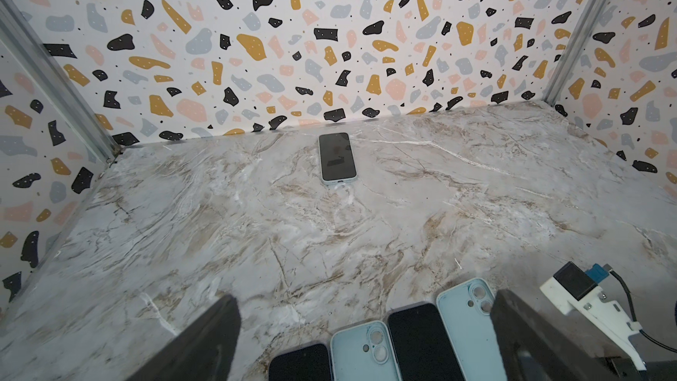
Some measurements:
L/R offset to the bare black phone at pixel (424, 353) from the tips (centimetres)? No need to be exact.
Approximately 8 cm right.
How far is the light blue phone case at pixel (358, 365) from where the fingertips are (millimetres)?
About 275 mm.
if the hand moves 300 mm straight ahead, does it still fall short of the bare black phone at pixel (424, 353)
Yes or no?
no
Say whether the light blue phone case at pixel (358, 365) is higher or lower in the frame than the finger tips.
The light blue phone case at pixel (358, 365) is lower in the frame.
